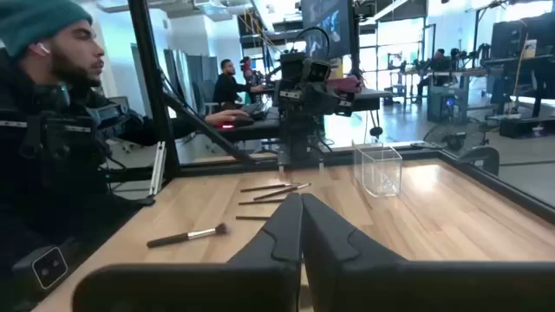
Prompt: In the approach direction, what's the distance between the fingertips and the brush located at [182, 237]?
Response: About 298 mm.

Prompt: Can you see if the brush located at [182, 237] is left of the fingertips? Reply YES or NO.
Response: YES.

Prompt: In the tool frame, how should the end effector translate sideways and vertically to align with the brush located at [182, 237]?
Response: 166 mm to the left, 234 mm down.

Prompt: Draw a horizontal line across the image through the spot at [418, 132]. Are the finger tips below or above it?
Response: Below.

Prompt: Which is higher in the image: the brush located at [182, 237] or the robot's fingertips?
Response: The robot's fingertips.

